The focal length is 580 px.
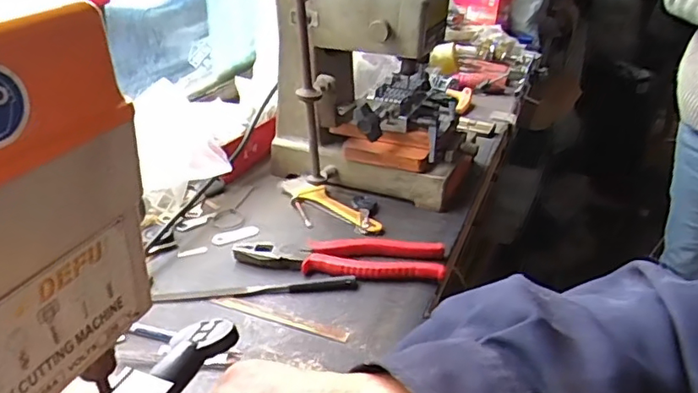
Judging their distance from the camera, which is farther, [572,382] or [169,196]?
[169,196]

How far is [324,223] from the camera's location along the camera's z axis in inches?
23.42

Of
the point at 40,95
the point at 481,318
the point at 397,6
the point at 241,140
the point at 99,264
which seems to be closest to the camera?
the point at 40,95

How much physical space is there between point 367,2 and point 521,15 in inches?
19.81

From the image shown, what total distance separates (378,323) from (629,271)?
7.84 inches

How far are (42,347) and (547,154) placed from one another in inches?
54.14

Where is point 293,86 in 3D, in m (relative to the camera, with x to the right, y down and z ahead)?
(-0.062, -0.123, 0.648)

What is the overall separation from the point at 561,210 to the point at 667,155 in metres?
0.329

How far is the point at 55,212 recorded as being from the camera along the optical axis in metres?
0.199

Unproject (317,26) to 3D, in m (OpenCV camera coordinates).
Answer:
(-0.032, -0.174, 0.593)

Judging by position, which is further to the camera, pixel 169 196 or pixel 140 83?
pixel 140 83

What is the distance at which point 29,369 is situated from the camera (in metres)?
0.204

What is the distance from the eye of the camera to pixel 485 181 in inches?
26.33

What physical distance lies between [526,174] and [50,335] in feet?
3.625

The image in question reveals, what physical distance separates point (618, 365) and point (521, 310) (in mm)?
47

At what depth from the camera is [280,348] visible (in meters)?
0.458

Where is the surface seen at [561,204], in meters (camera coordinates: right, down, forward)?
(0.552, 0.022, 1.491)

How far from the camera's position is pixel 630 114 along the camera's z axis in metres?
1.460

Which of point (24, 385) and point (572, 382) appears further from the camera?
point (572, 382)

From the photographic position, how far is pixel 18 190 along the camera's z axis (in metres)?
0.183

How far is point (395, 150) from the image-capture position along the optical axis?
2.036ft

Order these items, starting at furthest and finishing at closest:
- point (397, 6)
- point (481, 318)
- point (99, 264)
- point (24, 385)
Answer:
point (397, 6)
point (481, 318)
point (99, 264)
point (24, 385)

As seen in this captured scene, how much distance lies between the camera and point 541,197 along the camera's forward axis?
1467 millimetres
